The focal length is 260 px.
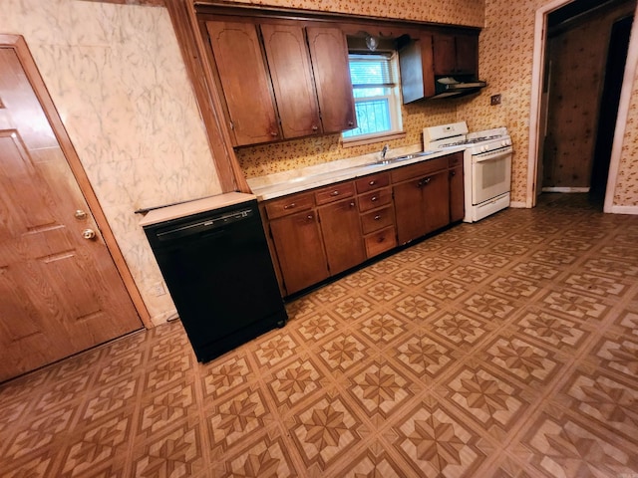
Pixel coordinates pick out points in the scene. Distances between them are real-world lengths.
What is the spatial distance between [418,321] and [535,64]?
10.7 ft

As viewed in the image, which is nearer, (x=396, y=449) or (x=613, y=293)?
(x=396, y=449)

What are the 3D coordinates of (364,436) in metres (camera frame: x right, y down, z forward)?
(0.19, 0.83, 1.09)

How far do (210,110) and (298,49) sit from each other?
0.90m

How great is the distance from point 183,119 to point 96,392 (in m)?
1.97

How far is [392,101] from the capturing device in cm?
319

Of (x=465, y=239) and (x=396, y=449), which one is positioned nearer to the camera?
(x=396, y=449)

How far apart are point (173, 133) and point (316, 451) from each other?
2245 millimetres

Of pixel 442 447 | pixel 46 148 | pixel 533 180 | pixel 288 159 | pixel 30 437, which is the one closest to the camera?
pixel 442 447

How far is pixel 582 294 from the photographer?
167 centimetres

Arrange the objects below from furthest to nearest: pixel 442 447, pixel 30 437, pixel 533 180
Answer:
pixel 533 180 > pixel 30 437 > pixel 442 447

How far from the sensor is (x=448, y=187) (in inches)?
116

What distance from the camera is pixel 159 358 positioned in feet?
5.98

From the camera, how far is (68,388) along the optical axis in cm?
171

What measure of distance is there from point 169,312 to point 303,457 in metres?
1.76

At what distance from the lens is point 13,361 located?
1.86 metres

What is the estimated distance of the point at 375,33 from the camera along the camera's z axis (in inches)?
100

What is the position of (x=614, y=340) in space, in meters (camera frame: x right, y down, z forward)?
(1.50, 0.51, 1.32)

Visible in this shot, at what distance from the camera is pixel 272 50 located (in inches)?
81.6

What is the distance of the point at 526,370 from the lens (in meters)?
1.25

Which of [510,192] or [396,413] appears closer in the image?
[396,413]

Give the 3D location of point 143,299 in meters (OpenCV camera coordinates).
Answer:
(-1.46, 0.50, 2.17)

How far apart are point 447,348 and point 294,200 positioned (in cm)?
141
